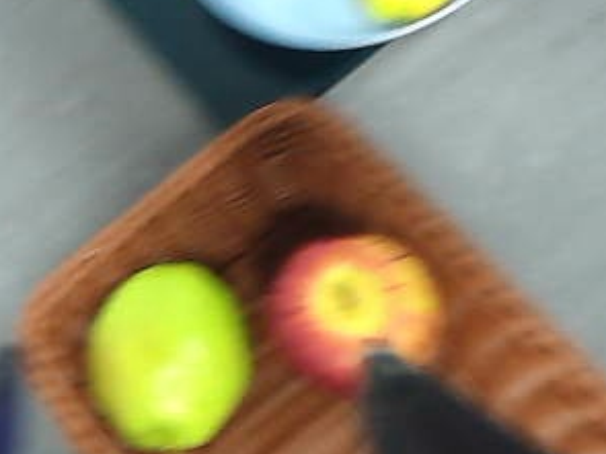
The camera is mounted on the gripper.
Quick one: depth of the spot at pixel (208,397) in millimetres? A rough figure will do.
416 millimeters
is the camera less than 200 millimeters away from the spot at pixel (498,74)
no
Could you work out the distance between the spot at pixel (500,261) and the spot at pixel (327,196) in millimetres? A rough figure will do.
92 millimeters
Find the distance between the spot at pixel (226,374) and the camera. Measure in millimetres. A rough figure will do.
423 millimeters
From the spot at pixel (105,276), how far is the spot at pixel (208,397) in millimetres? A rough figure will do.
86 millimeters
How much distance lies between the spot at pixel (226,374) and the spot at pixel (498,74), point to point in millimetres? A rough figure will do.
224 millimeters
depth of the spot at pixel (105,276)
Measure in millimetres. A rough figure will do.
457 millimeters
